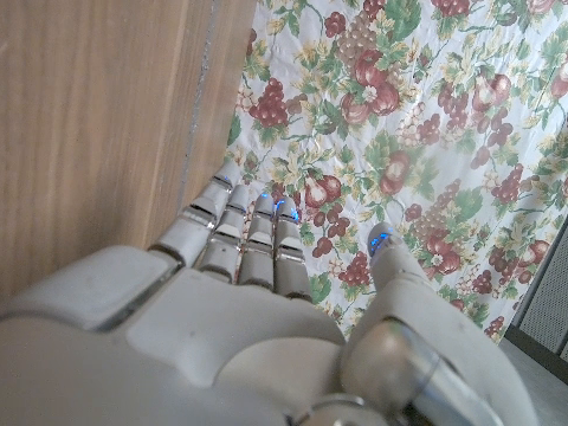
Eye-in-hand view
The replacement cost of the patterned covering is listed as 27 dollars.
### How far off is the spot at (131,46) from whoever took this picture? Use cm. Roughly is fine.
approximately 17 centimetres

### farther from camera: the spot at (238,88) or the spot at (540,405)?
the spot at (540,405)

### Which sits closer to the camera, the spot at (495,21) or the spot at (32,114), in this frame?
the spot at (32,114)

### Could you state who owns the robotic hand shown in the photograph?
The owner of the robotic hand cannot be determined from the photograph.

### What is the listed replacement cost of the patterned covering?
The listed replacement cost of the patterned covering is 27 dollars.

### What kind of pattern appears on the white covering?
The white covering is printed with red fruit, including grapes, and green leaves.

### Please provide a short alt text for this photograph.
A pale robotic hand extends towards a printed covering beside a brown wood-grained surface.

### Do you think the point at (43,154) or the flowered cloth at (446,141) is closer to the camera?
the point at (43,154)

